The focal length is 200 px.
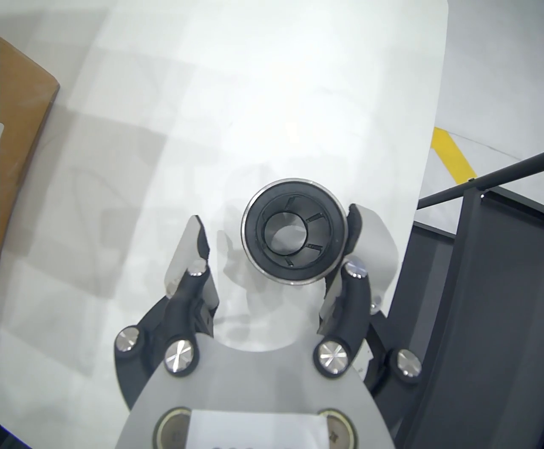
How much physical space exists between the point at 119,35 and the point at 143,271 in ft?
0.806

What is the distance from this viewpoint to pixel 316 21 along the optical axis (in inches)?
7.25

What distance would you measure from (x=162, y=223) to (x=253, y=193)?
82 millimetres

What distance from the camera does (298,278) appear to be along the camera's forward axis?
0.093 metres

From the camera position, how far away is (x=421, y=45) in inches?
6.91

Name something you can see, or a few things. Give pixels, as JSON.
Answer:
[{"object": "black ring-shaped sleeve", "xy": [256, 231]}]

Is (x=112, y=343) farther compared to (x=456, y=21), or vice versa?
(x=456, y=21)

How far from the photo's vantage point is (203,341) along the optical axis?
65mm

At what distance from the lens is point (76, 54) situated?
199 mm

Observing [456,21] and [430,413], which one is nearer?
[430,413]

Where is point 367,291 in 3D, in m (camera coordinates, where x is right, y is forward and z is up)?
(0.035, 0.068, -0.025)

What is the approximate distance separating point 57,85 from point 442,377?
68.8 centimetres

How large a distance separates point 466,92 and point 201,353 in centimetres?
135.1

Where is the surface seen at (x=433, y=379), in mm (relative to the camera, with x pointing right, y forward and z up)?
(304, 329, -286)

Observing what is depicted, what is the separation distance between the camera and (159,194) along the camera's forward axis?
0.176 metres

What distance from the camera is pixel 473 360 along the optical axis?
328 millimetres

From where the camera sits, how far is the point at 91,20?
8.00 inches

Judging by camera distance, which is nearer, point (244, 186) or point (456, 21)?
point (244, 186)
